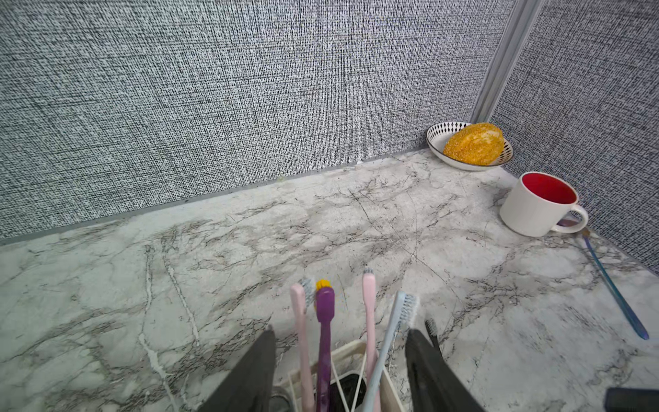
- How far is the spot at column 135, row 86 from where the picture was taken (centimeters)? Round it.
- Looks like 37 centimeters.
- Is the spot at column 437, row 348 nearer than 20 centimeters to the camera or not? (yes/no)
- No.
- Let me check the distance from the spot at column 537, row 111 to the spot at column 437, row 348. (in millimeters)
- Just about 567 millimeters.
